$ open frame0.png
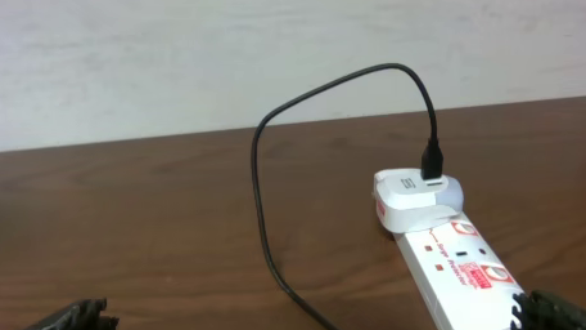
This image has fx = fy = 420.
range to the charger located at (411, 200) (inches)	13
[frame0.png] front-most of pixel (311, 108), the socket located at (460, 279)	socket located at (460, 279)
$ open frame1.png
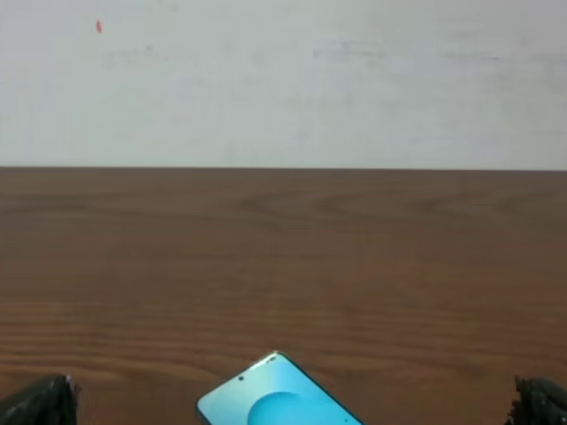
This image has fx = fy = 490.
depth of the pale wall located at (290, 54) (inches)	22
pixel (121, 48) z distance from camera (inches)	22
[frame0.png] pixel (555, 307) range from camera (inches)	3
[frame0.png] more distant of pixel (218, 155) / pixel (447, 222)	pixel (218, 155)
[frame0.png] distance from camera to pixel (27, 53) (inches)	22
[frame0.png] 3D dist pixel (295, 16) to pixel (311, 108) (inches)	5
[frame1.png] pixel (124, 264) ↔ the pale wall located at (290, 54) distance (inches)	12
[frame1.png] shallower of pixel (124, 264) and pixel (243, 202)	pixel (124, 264)
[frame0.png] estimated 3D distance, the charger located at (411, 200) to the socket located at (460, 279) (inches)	3
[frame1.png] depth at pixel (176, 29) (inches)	22
